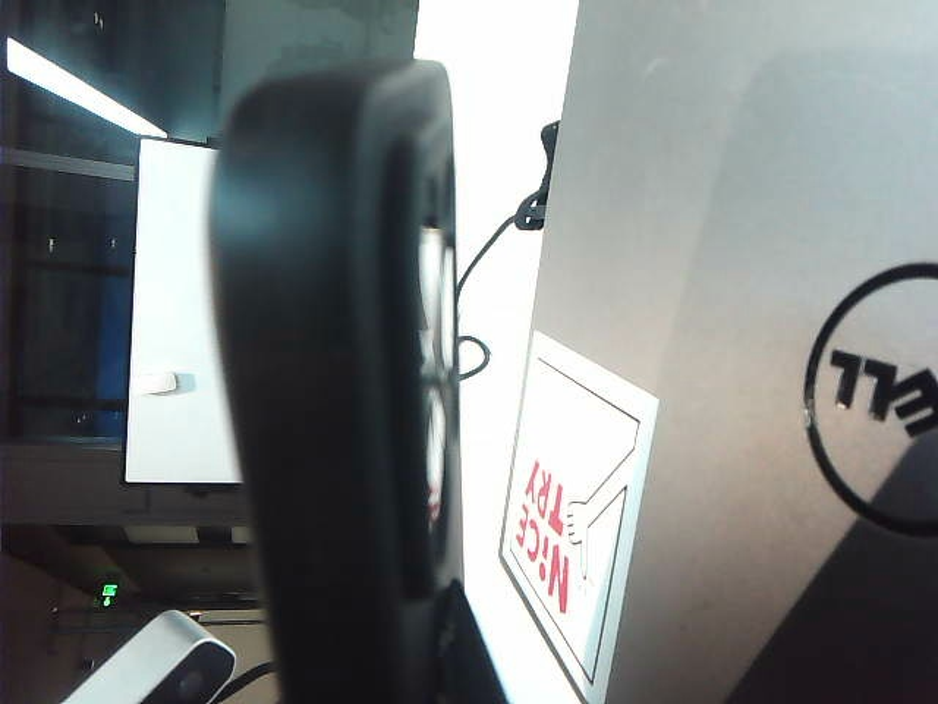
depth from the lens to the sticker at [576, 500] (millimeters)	205
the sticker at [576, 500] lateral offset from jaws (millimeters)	38 right
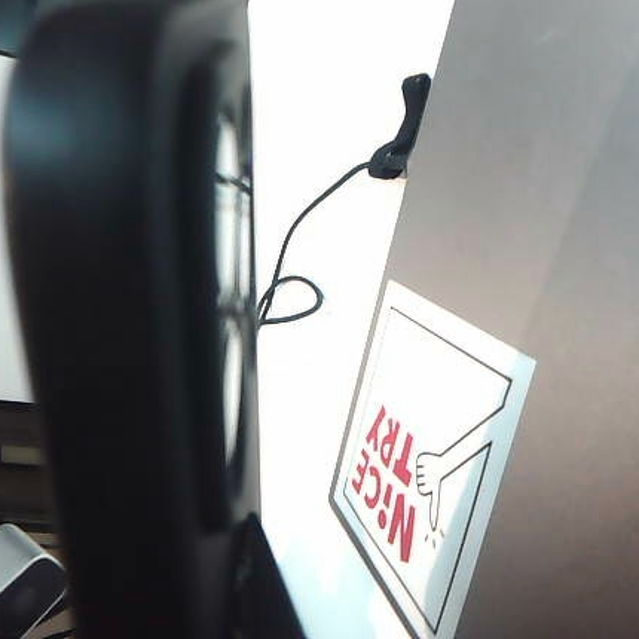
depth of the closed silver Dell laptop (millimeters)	160
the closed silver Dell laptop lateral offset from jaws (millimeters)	86 right
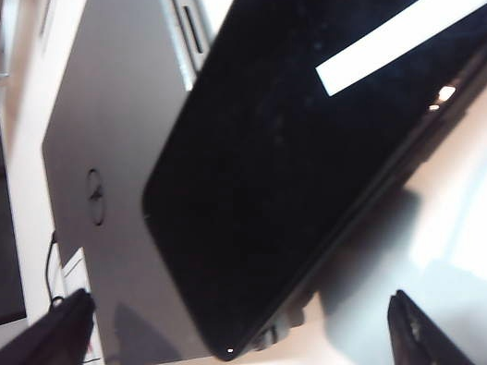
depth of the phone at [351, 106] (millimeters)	101
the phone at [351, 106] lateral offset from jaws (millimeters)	25 right
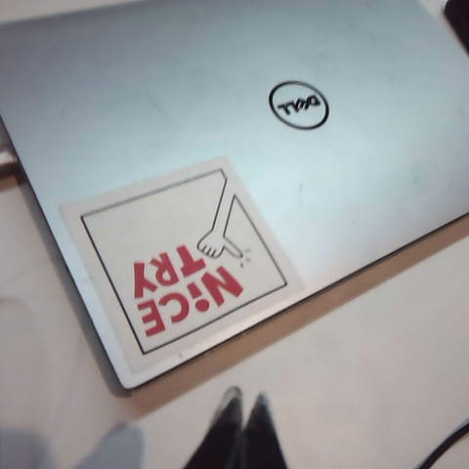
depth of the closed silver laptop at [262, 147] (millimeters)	266
